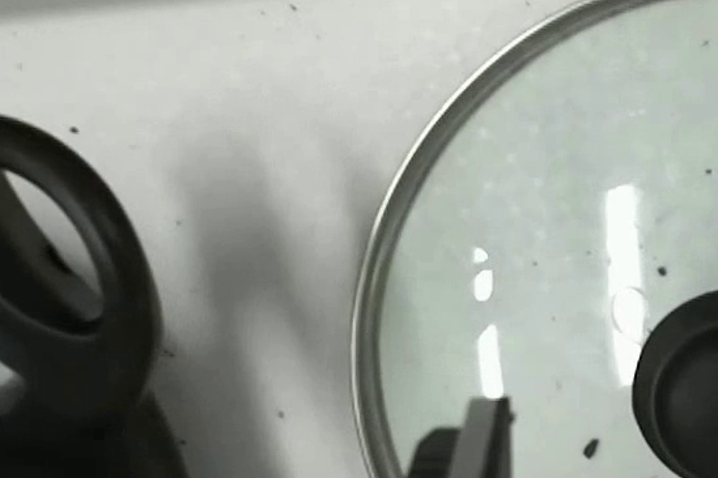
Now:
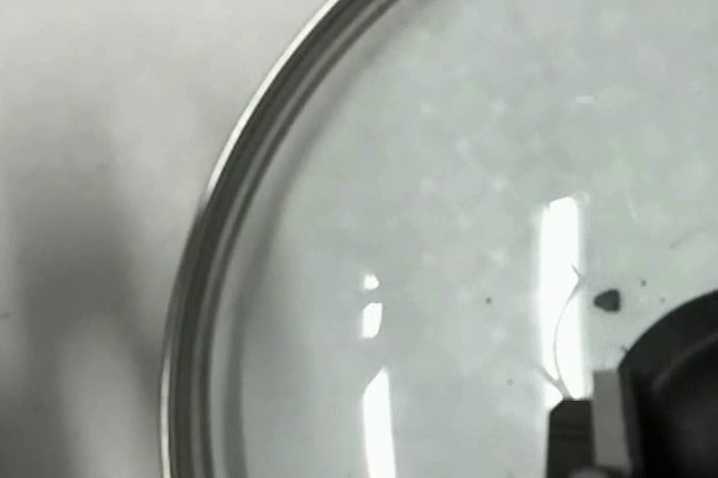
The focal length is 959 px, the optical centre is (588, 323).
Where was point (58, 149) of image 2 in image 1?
[224, 172]
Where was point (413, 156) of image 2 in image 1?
[478, 168]
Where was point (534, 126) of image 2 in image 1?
[560, 144]
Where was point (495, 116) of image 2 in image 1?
[532, 139]
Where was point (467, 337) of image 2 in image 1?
[523, 290]
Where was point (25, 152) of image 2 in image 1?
[200, 175]
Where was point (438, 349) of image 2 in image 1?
[503, 299]
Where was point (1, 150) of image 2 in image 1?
[183, 174]
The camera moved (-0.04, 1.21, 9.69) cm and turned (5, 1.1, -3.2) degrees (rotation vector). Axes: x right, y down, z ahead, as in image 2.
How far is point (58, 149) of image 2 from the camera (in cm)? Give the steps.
In image 1: (224, 172)
Lens distortion: small
Without the rotation = (224, 172) rotated by (-5, -1.1, 3.2) degrees = (214, 236)
Disparity in x = 214 − 58 = 156 px
Pixels from centre = 214 − 588 = -374 px
Depth = (focal length × move right − pixels from centre × move ahead) ÷ disparity = (959 × (-0.04) − (-374) × 9.69) ÷ 156 = (-38.36 − (-3624.06)) ÷ 156 = 3585.7 ÷ 156 = 23.0 cm
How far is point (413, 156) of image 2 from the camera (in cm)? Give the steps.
In image 1: (478, 168)
Lens distortion: small
Without the rotation = (478, 168) rotated by (-5, -1.1, 3.2) degrees = (467, 246)
Disparity in y = 246 − 156 = 90 px
Pixels from centre = 246 − 323 = -77 px
Depth = (focal length × move down − pixels from centre × move ahead) ÷ disparity = (959 × 1.21 − (-77) × 9.69) ÷ 90 = (1160.39 − (-746.13)) ÷ 90 = 1906.52 ÷ 90 = 21.2 cm
